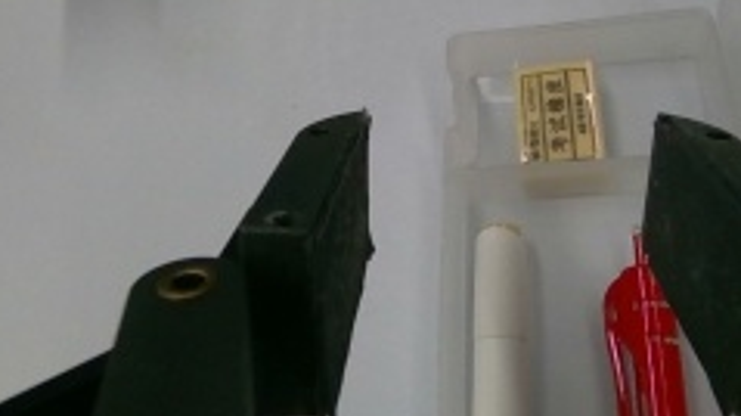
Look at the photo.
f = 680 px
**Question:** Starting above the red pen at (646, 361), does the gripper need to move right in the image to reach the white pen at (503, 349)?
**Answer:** no

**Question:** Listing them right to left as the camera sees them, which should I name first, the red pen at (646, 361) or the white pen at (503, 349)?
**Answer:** the red pen

